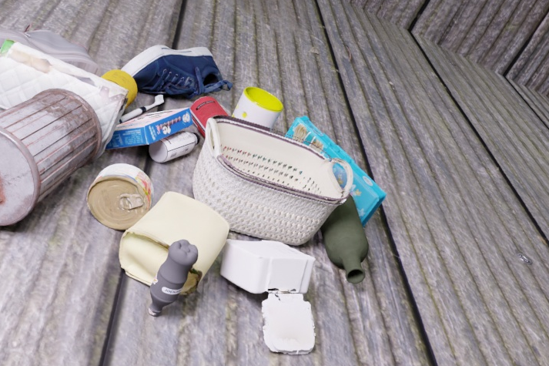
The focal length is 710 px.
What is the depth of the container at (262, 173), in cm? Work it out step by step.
Endpoints: (199, 153), (349, 196)
True span ~ 25.3 cm
Span in pixels = sqrt((349 - 199)**2 + (196 - 153)**2) = 156 px
Distance = focal length * true span / span in pixels = 710 * 25.3 / 156 = 115.1 cm
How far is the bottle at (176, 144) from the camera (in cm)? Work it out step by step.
Endpoints: (149, 156), (197, 137)
True span ~ 8.9 cm
Span in pixels = sqrt((197 - 149)**2 + (156 - 137)**2) = 52 px
Distance = focal length * true span / span in pixels = 710 * 8.9 / 52 = 121.5 cm
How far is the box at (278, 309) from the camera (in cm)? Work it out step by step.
Endpoints: (271, 240), (272, 352)
True span ~ 15.3 cm
Span in pixels = sqrt((272 - 271)**2 + (352 - 240)**2) = 112 px
Distance = focal length * true span / span in pixels = 710 * 15.3 / 112 = 97.0 cm
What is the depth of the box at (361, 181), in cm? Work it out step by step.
Endpoints: (295, 118), (375, 211)
True span ~ 22.8 cm
Span in pixels = sqrt((375 - 295)**2 + (211 - 118)**2) = 123 px
Distance = focal length * true span / span in pixels = 710 * 22.8 / 123 = 131.6 cm
